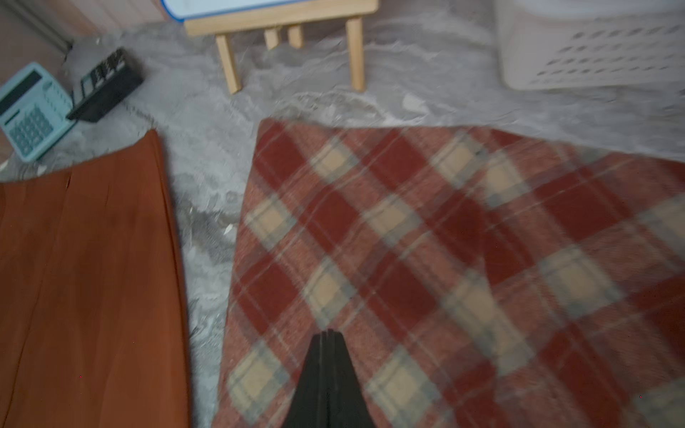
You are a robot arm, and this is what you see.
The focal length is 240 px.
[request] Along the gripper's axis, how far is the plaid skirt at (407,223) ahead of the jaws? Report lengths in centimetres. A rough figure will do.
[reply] 15 centimetres.
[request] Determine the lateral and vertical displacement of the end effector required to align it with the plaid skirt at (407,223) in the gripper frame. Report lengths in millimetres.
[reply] Go 74 millimetres right and 29 millimetres down.
